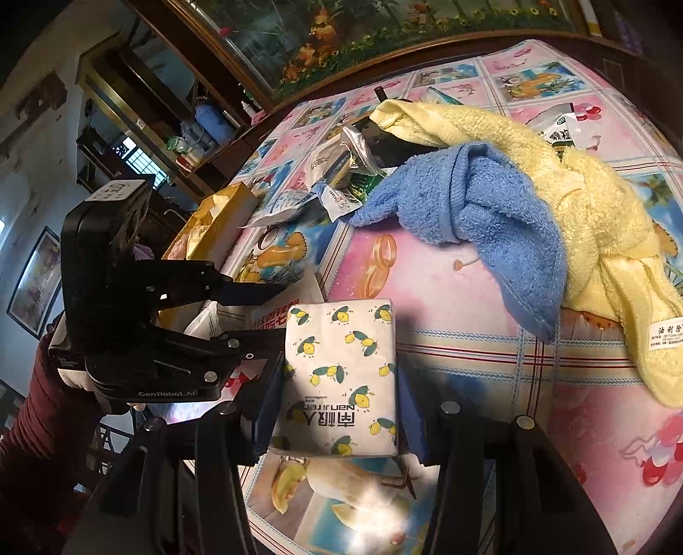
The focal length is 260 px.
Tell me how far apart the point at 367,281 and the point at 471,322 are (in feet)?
0.251

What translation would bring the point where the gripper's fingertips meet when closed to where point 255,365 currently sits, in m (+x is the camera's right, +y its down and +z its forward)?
(-0.060, 0.018, 0.047)

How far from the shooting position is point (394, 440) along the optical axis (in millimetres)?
88

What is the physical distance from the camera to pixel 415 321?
14.4 cm

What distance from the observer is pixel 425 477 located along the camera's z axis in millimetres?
95

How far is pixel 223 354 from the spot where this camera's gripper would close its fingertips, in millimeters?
65

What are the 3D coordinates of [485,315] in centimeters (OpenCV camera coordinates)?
(7.8, 1.4, 12.4)

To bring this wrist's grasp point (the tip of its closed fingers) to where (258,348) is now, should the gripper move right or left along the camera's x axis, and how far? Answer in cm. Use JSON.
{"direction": "left", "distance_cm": 4.8}

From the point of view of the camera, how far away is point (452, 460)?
0.176ft

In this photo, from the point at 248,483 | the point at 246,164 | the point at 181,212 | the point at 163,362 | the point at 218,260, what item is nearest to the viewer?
the point at 163,362

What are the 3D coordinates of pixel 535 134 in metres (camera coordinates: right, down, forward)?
(0.105, -0.082, 0.092)

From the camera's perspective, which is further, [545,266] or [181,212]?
[181,212]

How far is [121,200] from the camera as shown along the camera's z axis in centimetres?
7.4

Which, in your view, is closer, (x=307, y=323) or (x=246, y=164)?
(x=307, y=323)

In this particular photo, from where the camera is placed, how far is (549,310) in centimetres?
8.5

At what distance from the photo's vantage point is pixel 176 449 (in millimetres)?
61

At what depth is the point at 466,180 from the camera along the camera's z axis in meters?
0.115

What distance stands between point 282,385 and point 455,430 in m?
0.072

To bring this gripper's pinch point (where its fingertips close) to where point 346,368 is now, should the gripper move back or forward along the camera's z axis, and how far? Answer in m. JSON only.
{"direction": "back", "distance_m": 0.023}

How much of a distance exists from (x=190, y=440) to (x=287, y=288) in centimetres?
15.9

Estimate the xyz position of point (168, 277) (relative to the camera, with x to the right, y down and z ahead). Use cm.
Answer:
(-12.1, -0.9, 16.0)

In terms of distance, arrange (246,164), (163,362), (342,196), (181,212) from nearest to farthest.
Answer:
(163,362)
(342,196)
(246,164)
(181,212)

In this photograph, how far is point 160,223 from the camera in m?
3.102

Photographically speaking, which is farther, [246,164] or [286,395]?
[246,164]

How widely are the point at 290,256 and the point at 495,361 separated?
0.194m

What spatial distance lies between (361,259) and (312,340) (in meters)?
0.093

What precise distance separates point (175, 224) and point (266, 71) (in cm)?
286.2
